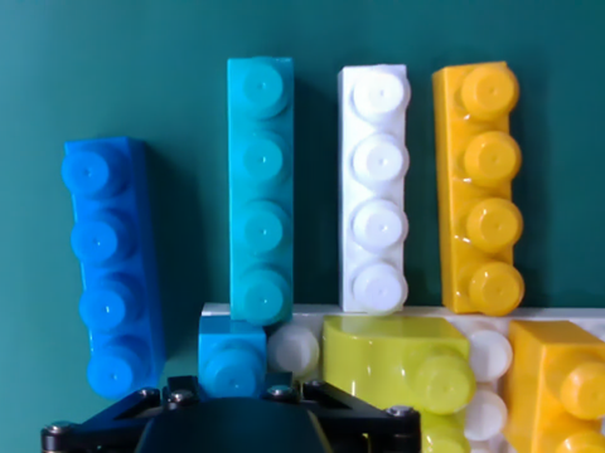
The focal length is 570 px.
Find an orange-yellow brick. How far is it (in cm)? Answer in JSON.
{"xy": [474, 87], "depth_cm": 27.0}
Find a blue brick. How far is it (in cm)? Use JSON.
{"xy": [259, 76], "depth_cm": 25.1}
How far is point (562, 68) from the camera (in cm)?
30.2
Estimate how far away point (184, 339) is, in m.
0.327
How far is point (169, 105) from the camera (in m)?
0.310
